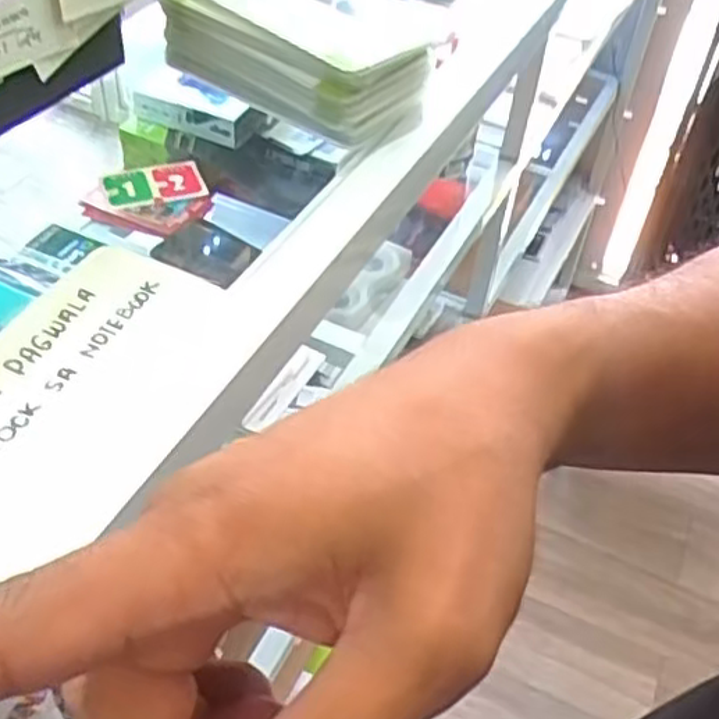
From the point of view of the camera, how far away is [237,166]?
922 mm

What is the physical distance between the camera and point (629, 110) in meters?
1.767

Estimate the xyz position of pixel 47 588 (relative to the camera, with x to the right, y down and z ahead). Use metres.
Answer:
(-0.058, 0.043, 0.162)

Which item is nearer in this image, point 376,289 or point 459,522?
point 459,522

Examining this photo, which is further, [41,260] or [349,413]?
[41,260]

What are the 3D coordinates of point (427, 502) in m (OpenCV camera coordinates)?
(0.015, 0.030, 0.184)

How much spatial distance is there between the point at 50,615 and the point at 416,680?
71 millimetres

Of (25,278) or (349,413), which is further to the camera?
(25,278)

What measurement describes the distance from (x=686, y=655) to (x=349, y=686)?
1.529 m

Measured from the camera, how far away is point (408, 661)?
17.2cm

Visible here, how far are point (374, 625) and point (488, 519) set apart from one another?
0.111 ft

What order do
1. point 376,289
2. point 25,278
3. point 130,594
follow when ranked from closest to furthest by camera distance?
point 130,594
point 25,278
point 376,289

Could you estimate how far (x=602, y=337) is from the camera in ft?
0.799

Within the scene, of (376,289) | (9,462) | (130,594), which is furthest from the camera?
(376,289)

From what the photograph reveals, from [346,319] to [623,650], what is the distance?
804 millimetres

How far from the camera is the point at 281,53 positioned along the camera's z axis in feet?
1.713

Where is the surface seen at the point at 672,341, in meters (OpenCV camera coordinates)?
(0.097, -0.006, 0.267)

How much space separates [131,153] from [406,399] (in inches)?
31.11

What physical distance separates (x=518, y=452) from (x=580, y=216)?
6.052ft

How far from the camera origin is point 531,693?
143.1cm

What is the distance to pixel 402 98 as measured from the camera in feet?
1.846

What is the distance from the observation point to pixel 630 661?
4.924 ft

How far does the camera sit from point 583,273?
2.139 meters
